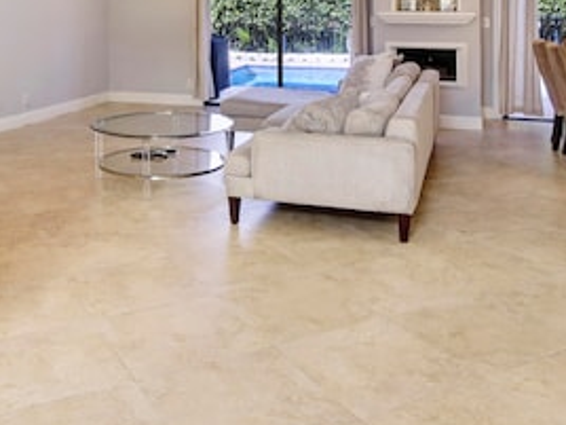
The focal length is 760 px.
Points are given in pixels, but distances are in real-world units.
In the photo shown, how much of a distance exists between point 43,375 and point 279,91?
5.07 m

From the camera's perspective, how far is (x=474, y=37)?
8316mm

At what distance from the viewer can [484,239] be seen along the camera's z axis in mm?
4458

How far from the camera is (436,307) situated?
138 inches

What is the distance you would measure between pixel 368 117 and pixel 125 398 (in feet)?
7.76

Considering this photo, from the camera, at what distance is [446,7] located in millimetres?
8273

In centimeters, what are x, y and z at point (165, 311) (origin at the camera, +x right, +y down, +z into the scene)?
(-52, 43, 339)

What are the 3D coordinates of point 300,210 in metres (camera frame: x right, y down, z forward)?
(0.11, -0.02, 4.94)

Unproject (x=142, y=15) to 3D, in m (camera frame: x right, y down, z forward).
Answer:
(-1.83, -2.55, 9.56)

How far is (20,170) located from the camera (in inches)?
239

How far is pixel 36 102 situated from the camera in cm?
826

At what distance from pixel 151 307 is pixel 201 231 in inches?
45.7

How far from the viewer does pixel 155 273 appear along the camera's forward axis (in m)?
3.85

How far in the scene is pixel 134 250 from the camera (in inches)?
165

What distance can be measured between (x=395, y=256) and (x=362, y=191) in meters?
0.44

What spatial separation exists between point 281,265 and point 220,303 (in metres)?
0.59

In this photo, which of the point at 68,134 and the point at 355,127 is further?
the point at 68,134

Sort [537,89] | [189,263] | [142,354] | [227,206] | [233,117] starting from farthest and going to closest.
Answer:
[537,89], [233,117], [227,206], [189,263], [142,354]

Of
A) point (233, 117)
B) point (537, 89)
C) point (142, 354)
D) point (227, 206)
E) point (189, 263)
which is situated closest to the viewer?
point (142, 354)

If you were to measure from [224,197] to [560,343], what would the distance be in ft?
8.76

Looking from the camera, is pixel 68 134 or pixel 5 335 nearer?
pixel 5 335

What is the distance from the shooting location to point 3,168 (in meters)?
6.13
